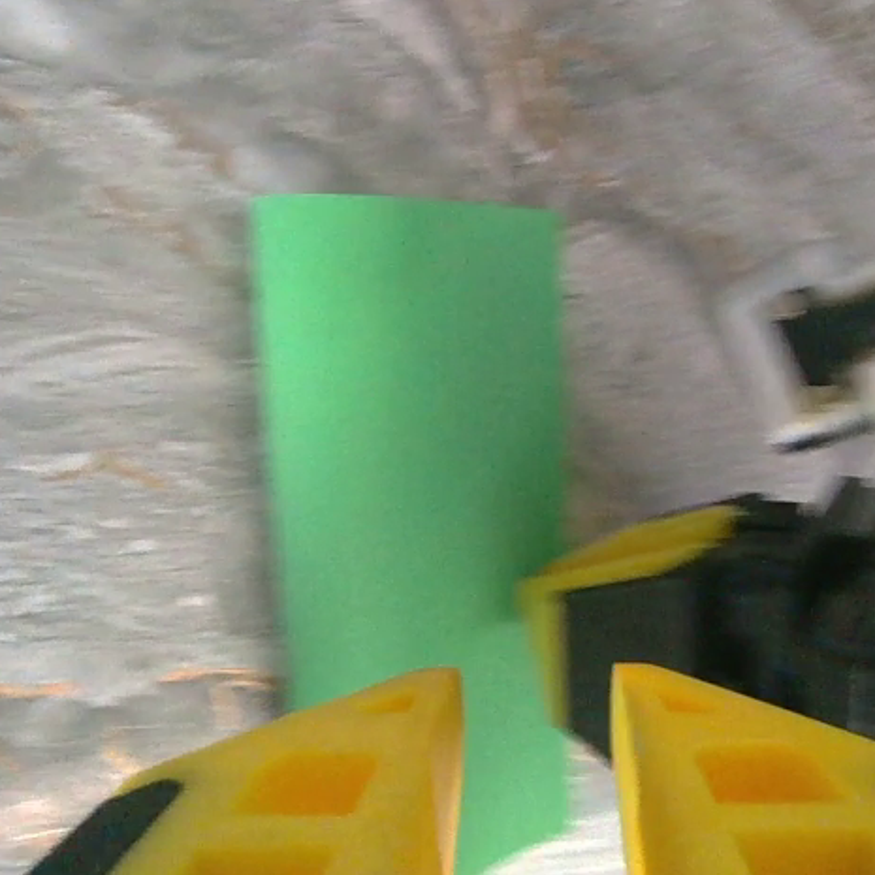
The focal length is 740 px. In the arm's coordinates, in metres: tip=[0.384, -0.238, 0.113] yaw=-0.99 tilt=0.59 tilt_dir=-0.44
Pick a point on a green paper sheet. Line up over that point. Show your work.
Green paper sheet: pixel (411, 360)
Going straight down, the gripper lands at: (327, 516)
Gap right in the picture: about 0.023 m
Gap up in the picture: about 0.037 m
Picture right, in the arm's axes = (cos(yaw), sin(yaw)) = (cos(-0.99), sin(-0.99)) = (0.549, -0.836)
Picture up, in the arm's axes = (-sin(yaw), cos(yaw)) = (0.836, 0.549)
Move = gap right * picture right + gap up * picture up = 0.023 * (0.549, -0.836) + 0.037 * (0.836, 0.549) = (0.044, 0.001) m
Target = tip + move = (0.384, -0.238) + (0.044, 0.001) = (0.428, -0.237) m
Length of the move = sqrt(0.044^2 + 0.001^2) = 0.044 m
Lined up to begin with (within 0.02 m)? 0.044 >= 0.02, so no
